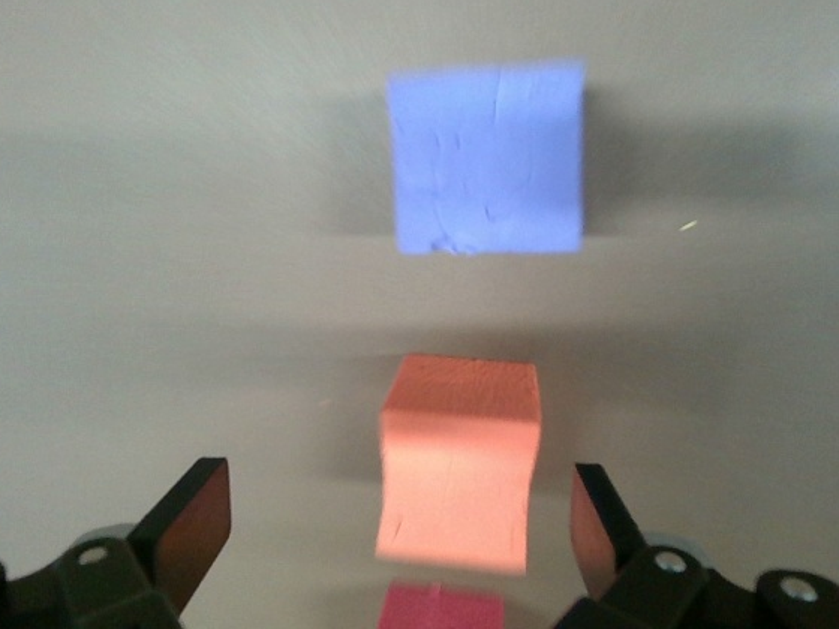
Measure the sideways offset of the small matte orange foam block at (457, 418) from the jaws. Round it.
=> Right 2cm
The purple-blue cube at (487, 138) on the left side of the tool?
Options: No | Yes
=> No
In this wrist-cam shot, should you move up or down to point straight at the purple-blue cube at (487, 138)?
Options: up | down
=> up
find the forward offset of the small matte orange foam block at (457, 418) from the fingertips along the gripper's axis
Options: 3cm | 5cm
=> 5cm
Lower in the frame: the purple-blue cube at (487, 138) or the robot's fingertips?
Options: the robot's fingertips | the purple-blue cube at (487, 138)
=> the robot's fingertips
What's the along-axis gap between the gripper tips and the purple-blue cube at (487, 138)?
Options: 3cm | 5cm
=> 3cm
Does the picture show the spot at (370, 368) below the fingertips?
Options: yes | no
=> no
